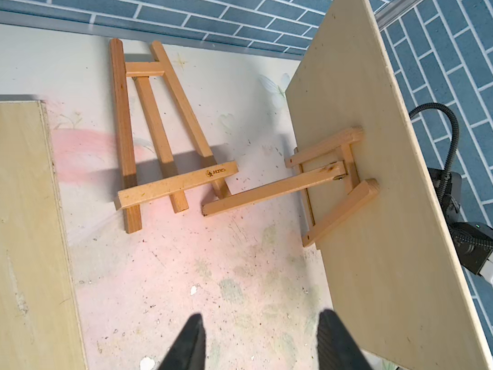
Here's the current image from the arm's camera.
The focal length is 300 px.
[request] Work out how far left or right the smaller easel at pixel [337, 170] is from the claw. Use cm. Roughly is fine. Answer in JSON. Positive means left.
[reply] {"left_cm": -10}
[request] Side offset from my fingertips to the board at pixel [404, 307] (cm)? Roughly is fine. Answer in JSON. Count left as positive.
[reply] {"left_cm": -16}
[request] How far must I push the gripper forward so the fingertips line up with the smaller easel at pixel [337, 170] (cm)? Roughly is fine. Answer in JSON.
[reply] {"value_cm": 29}
